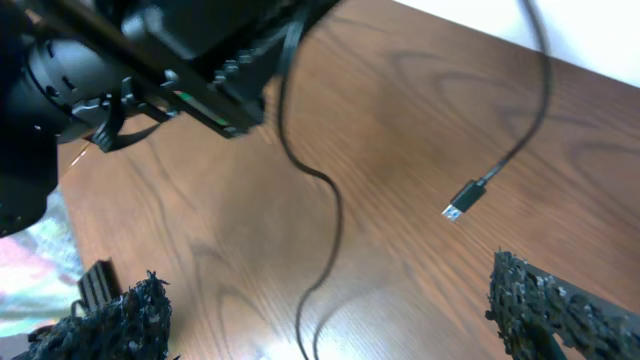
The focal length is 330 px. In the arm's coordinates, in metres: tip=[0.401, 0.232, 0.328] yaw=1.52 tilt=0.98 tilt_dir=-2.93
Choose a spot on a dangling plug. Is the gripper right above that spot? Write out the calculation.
Dangling plug: pixel (462, 203)
Where the gripper would land: (424, 340)
Gap right in the picture ≈ 0.068 m
Gap up in the picture ≈ 0.150 m
Picture right, in the arm's axes = (cos(yaw), sin(yaw)) = (cos(1.52), sin(1.52)) = (0.051, 0.999)
Picture up, in the arm's axes = (-sin(yaw), cos(yaw)) = (-0.999, 0.051)
Move = gap right * picture right + gap up * picture up = 0.068 * (0.051, 0.999) + 0.150 * (-0.999, 0.051) = (-0.146, 0.076) m
New position = tip + move = (0.401, 0.232) + (-0.146, 0.076) = (0.255, 0.308) m
Distance to move = sqrt((-0.146)^2 + 0.076^2) = 0.165 m
Lined up (within 0.02 m)? 0.165 >= 0.02, so no
